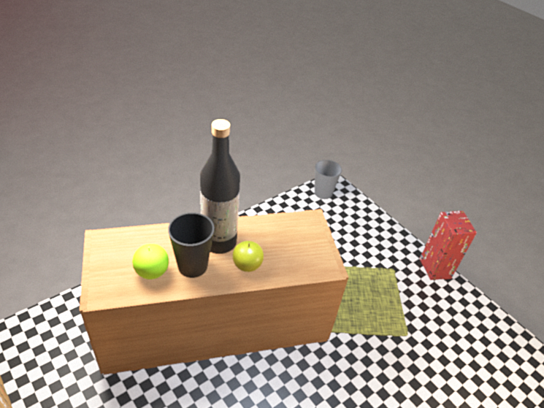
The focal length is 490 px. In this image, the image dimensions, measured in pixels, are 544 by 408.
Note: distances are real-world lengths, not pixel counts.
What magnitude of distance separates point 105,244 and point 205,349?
0.32 meters

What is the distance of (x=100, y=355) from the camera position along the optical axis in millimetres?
1017

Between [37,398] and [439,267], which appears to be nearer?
[37,398]

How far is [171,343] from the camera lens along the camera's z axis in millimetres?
1041

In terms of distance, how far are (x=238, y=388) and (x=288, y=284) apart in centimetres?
28.1

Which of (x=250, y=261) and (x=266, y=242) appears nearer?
(x=250, y=261)

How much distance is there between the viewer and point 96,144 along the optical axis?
278.9 centimetres

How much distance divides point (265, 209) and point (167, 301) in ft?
2.00

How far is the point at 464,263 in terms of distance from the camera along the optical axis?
7.791ft

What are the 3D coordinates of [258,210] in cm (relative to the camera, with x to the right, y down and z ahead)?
(-4.2, 2.0, 148.5)

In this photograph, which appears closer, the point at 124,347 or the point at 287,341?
the point at 124,347

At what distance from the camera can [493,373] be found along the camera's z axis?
115.6 centimetres

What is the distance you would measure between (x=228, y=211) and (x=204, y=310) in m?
0.21

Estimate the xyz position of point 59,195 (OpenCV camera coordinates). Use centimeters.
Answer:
(-106.8, -4.0, 247.3)

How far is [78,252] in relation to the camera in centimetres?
222.3

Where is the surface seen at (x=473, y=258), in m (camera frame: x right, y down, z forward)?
(0.992, 0.266, 2.404)

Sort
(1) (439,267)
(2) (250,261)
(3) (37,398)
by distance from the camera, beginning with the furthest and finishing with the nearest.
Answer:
(1) (439,267) → (3) (37,398) → (2) (250,261)

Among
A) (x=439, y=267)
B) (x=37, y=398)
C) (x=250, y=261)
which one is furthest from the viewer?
(x=439, y=267)

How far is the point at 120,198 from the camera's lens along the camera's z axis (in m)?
2.50

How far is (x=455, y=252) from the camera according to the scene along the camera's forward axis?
1.27m

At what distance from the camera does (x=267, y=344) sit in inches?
44.44

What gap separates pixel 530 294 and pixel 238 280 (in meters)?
1.82

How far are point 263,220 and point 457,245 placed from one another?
517 millimetres
